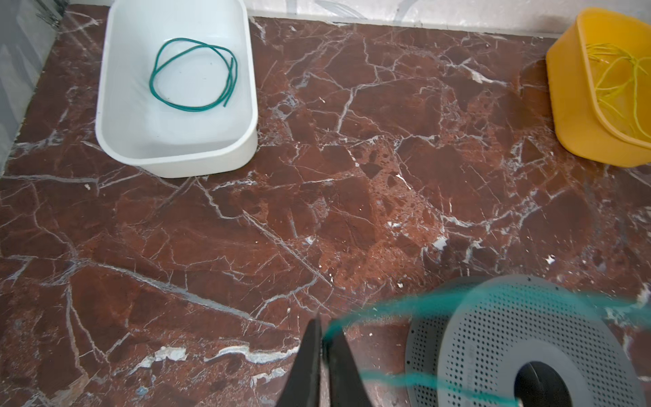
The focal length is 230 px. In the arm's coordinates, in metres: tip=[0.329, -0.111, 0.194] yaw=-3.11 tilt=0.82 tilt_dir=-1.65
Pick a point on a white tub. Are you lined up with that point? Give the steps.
White tub: at (177, 143)
Going straight down, the gripper lands at: (304, 307)
Gap right in the picture ≈ -0.174 m
Gap up in the picture ≈ 0.193 m
Picture right, in the arm's axes = (cos(yaw), sin(yaw)) = (cos(-3.11), sin(-3.11)) = (-1.000, -0.032)
Picture up, in the arm's axes = (-sin(yaw), cos(yaw)) = (0.032, -1.000)
Move = gap right × picture right + gap up × picture up = -0.174 × (-1.000, -0.032) + 0.193 × (0.032, -1.000) = (0.180, -0.187) m
New position = tip + move = (0.329, -0.111) + (0.180, -0.187) = (0.509, -0.298) m
Distance to move = √(0.180² + (-0.187)²) = 0.260 m
Lined up (within 0.02 m)? 0.260 ≥ 0.02, so no
